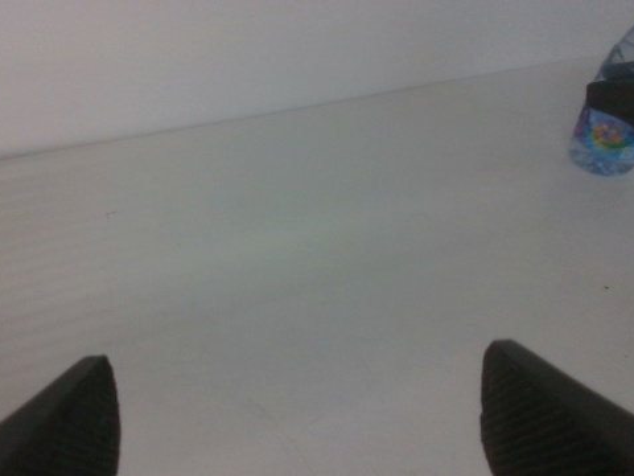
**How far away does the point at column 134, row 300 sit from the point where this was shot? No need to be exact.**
Approximately 44 cm

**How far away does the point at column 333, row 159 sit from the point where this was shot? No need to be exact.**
Approximately 60 cm

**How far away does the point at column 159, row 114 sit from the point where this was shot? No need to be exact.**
Approximately 61 cm

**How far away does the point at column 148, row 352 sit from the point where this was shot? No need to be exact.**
Approximately 41 cm

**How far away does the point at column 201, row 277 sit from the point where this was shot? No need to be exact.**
Approximately 46 cm

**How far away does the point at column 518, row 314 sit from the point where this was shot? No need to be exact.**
Approximately 45 cm

